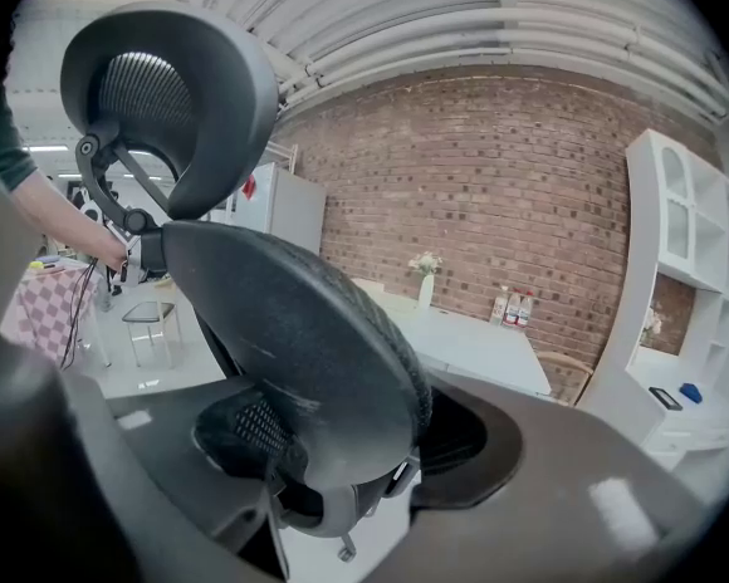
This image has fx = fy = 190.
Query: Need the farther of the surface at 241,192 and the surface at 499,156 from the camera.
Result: Farther: the surface at 241,192
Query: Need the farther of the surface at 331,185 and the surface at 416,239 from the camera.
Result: Farther: the surface at 331,185
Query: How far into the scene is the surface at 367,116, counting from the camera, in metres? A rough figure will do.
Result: About 1.2 m.
